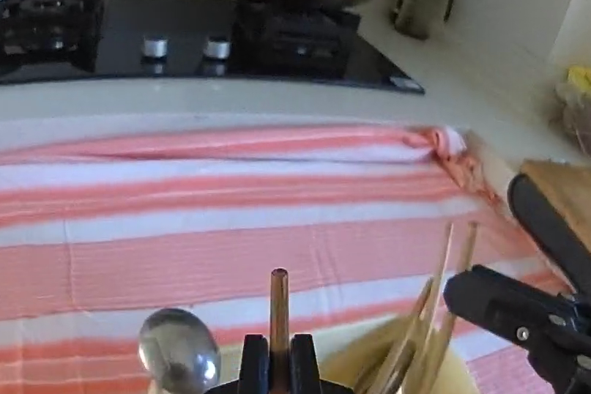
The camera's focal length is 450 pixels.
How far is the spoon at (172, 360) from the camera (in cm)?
20.7
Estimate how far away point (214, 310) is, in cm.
36.9
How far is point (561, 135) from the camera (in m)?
0.724
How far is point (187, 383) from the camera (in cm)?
19.0
